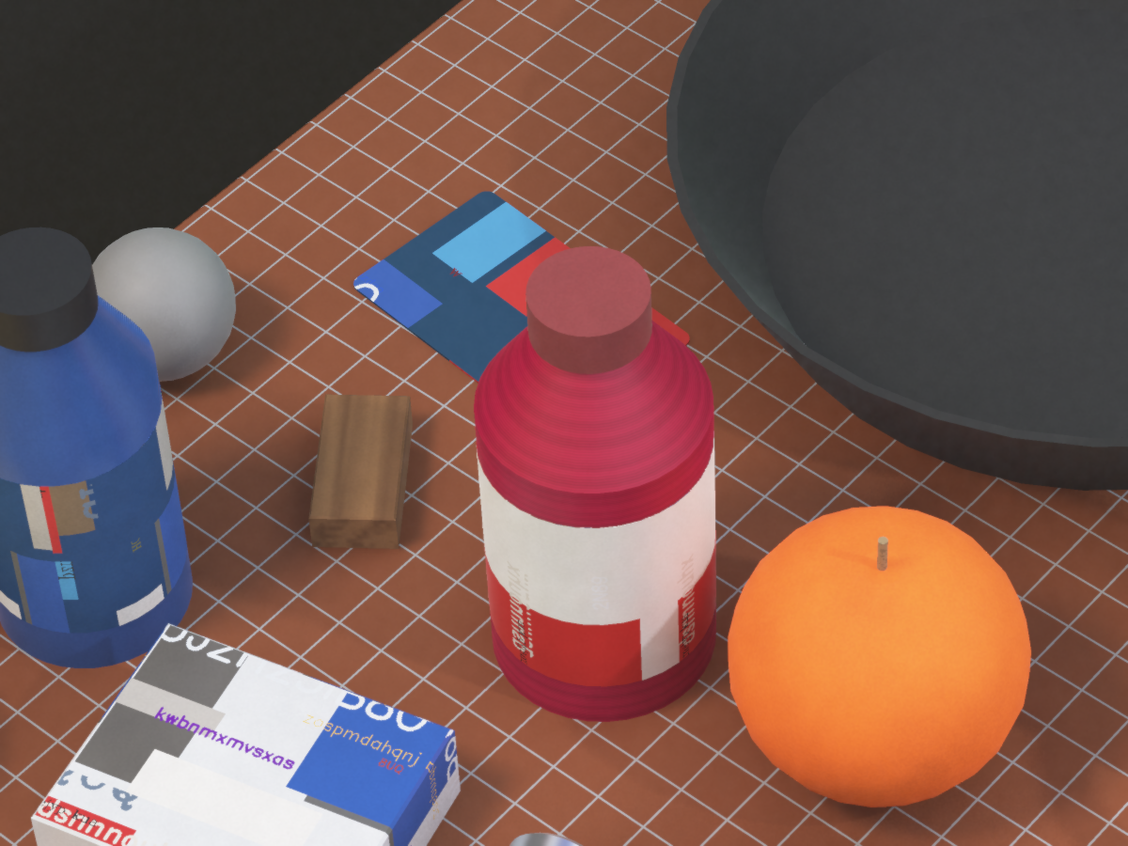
Work out how far the bottle located at (82,466) is from the camera's viewpoint. A rough figure will do.
96cm
1cm of clearance, enough for the block located at (361,472)? True or false?
false
Estimate depth: the block located at (361,472). A rough figure will do.
105cm
